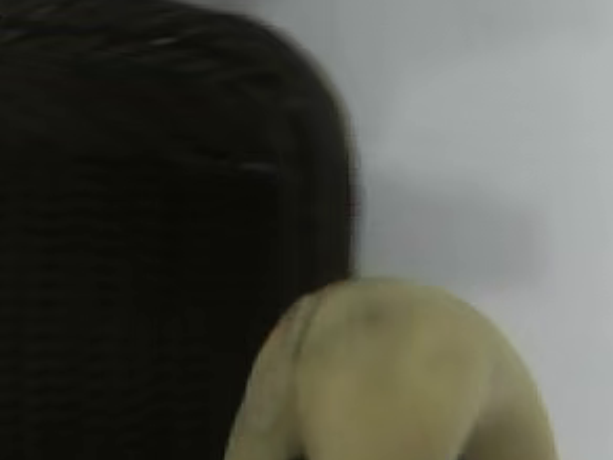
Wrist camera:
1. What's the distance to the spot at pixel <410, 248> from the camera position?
~33.3 centimetres.
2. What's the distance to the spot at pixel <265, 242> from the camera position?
~33.8 centimetres.
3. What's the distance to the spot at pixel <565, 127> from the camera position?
~32.3 centimetres.
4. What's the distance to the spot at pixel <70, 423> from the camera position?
~35.4 centimetres.
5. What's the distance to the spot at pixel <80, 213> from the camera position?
~35.8 centimetres.
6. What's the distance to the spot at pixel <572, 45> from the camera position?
~32.4 centimetres.
